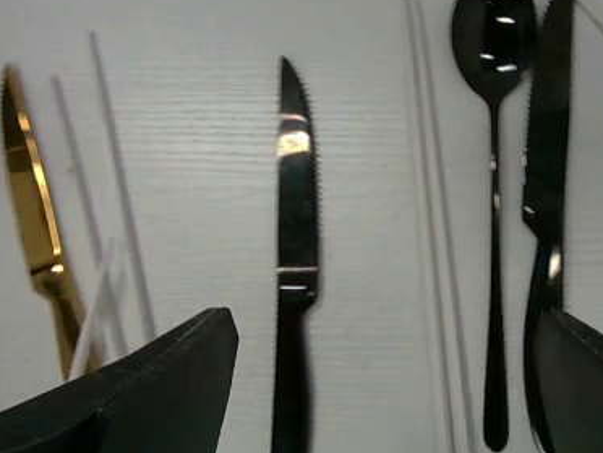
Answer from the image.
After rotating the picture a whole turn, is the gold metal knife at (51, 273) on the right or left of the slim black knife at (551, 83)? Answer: left
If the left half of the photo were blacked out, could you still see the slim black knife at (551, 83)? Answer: yes
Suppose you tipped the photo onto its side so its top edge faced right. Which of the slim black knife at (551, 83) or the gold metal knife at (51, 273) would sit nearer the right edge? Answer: the slim black knife
